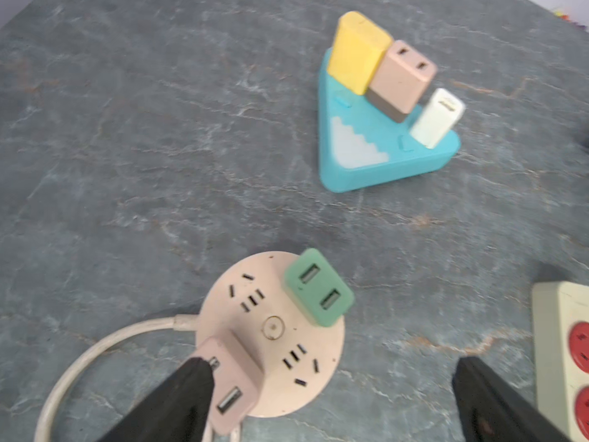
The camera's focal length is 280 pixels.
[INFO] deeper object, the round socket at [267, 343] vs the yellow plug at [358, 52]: yellow plug
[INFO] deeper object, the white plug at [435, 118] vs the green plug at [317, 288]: white plug
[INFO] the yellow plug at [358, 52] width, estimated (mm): 41
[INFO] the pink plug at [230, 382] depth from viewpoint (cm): 14
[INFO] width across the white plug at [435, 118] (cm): 3
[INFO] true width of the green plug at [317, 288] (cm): 4
